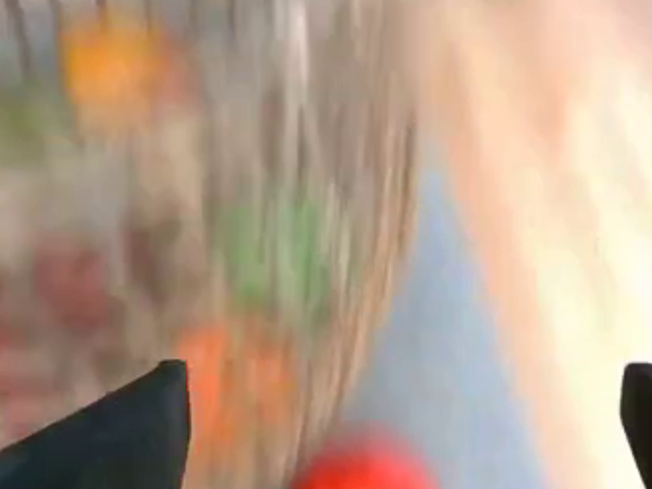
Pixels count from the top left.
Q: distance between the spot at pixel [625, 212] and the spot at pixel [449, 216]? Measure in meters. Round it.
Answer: 0.12
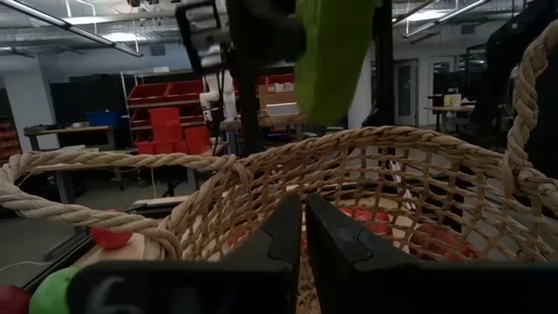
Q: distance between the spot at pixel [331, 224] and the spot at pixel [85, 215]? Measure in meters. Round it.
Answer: 0.14
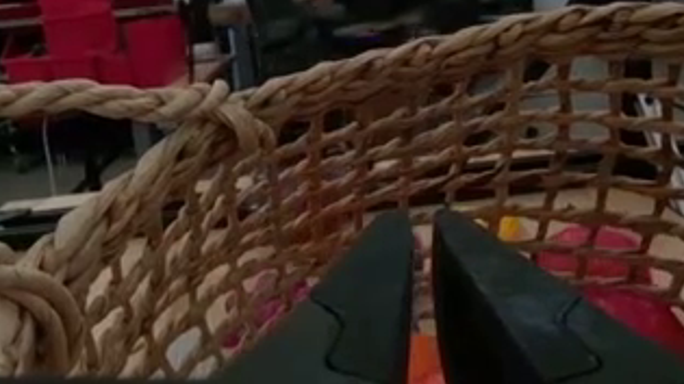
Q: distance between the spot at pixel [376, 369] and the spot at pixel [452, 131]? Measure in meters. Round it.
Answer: 0.15
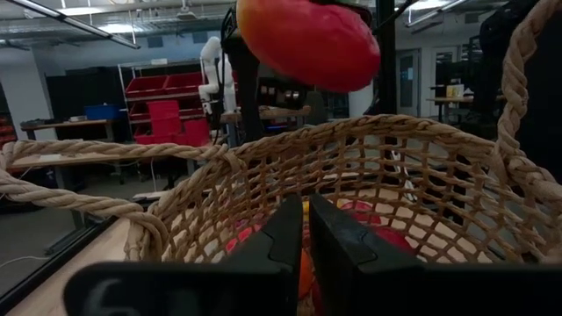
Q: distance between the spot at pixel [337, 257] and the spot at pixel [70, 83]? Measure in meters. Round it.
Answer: 5.54
